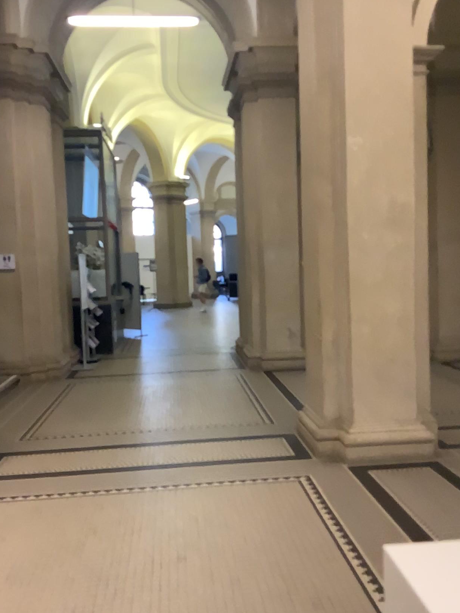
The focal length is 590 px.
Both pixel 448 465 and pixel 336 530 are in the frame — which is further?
pixel 448 465

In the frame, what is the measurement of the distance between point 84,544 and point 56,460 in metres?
1.44

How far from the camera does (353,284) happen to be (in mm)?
4540

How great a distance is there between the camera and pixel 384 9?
4417 millimetres

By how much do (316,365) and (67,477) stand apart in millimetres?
2162

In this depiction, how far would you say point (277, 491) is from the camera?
4.07 meters

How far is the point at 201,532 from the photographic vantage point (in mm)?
3464

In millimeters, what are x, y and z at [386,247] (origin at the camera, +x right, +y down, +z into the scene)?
(1212, -456, 4556)

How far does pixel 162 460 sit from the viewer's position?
4.67 m

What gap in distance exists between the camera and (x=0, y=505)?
392 centimetres

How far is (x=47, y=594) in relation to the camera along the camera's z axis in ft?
9.33

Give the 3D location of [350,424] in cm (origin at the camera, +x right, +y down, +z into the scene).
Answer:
(94, 92, 462)

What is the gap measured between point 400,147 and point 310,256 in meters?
1.09

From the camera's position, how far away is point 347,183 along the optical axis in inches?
176

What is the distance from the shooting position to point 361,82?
4.44 metres

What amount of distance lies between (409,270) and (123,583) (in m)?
3.01

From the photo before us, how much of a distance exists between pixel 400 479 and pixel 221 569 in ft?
5.60

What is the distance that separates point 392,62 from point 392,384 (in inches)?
97.4

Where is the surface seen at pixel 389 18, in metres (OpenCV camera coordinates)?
(1.21, -2.18, 4.42)
